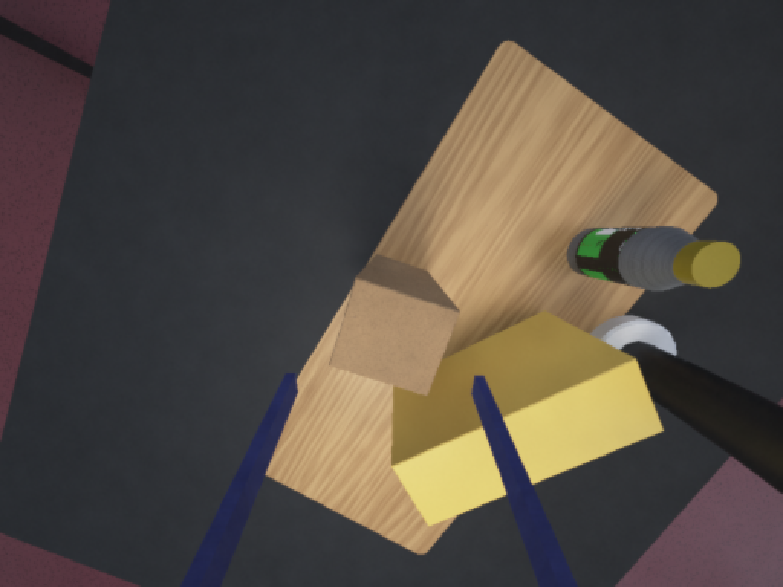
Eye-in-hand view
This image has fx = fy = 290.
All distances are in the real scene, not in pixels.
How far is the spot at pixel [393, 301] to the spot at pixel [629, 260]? 20.0 centimetres
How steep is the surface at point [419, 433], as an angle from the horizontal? 90°
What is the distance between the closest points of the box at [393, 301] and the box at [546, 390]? 6.5 centimetres
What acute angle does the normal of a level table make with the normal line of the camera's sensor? 12°
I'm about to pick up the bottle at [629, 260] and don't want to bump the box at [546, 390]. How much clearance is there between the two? 5.1 centimetres
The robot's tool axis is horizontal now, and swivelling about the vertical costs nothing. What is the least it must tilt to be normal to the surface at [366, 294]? 90°
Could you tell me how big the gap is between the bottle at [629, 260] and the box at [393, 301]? 14.8 centimetres
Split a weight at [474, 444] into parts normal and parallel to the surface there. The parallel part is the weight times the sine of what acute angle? 0°
